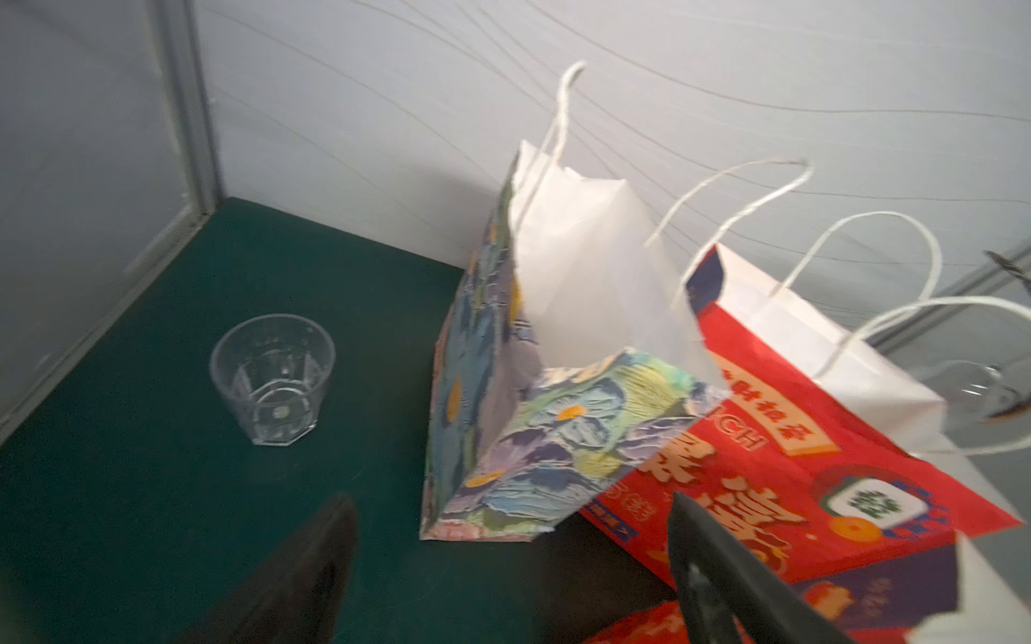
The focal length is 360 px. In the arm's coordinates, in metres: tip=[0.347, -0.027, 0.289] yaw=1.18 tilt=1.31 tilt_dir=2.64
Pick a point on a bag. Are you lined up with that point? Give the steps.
Bag: pixel (585, 372)
Going straight down, the gripper lands: below the image
Error right in the image ≈ 0.042 m
Error up in the image ≈ 0.066 m
Image right, in the arm's axes = (cos(yaw), sin(yaw)) = (cos(1.18), sin(1.18)) = (0.381, 0.925)
Image up, in the arm's axes = (-sin(yaw), cos(yaw)) = (-0.925, 0.381)
Move = error right × image right + error up × image up = 0.042 × (0.381, 0.925) + 0.066 × (-0.925, 0.381) = (-0.045, 0.064) m
Target = tip + move = (0.347, -0.027) + (-0.045, 0.064) = (0.302, 0.037) m
Distance to move = √((-0.045)² + 0.064²) = 0.078 m
Lined up (within 0.02 m)? 0.078 ≥ 0.02, so no
